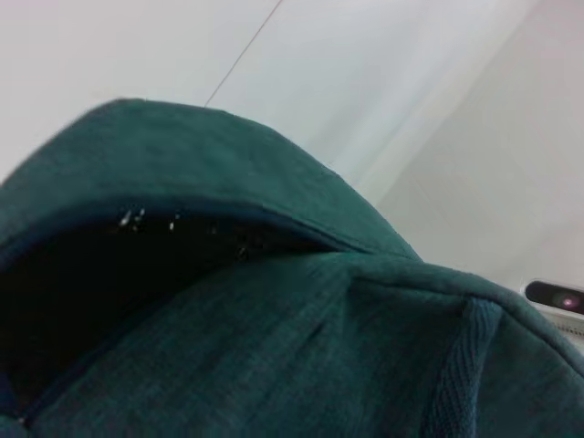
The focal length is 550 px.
For this photo, is the spot at (537, 100) or the spot at (78, 18) closer to the camera? the spot at (78, 18)
Which would the camera see as farther away: the spot at (579, 195) or the spot at (96, 15)? the spot at (579, 195)
closest to cam between the spot at (557, 35) and the spot at (51, 93)? the spot at (51, 93)
For this image, determine the depth of the spot at (473, 18). Roughly is fine. 117 cm
